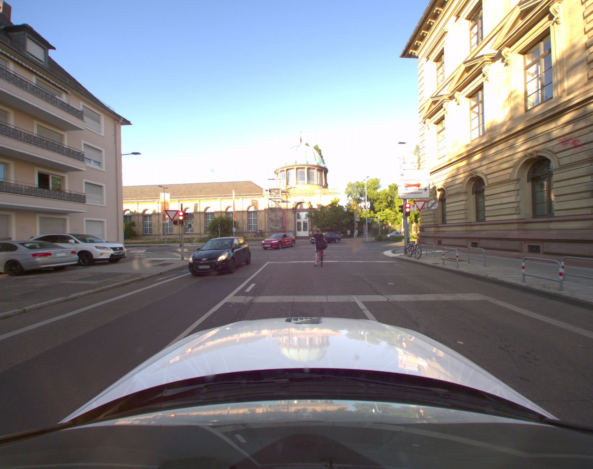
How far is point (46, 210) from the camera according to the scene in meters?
12.5

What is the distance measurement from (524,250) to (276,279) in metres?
10.8

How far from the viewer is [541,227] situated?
9279 mm

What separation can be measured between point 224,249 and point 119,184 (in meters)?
15.6

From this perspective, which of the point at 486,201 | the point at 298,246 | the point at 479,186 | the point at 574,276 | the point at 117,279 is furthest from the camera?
the point at 298,246

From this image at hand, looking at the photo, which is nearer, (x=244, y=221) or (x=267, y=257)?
(x=267, y=257)

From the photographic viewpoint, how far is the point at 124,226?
1920cm

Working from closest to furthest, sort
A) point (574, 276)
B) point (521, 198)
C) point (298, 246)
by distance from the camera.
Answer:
point (574, 276) → point (521, 198) → point (298, 246)

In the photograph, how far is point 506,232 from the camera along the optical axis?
1042cm

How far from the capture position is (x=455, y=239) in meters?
13.9

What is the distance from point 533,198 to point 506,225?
4.84 ft

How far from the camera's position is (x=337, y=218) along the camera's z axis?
42768mm

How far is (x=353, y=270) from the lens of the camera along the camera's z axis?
8960 mm

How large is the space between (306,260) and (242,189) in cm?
4377

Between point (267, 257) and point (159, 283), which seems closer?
point (159, 283)

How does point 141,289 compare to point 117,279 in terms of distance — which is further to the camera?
point 117,279

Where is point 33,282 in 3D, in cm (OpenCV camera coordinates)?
(-904, 164, 751)

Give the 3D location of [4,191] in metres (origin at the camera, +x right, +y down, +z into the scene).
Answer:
(-14.01, -1.96, 10.51)

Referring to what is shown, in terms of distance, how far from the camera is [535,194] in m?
9.87

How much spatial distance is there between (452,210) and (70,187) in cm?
2492

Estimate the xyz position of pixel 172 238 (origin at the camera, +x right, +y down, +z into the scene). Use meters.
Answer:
(-29.00, 1.12, 50.10)

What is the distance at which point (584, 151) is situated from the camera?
24.8ft

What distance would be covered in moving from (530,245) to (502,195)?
8.68 ft
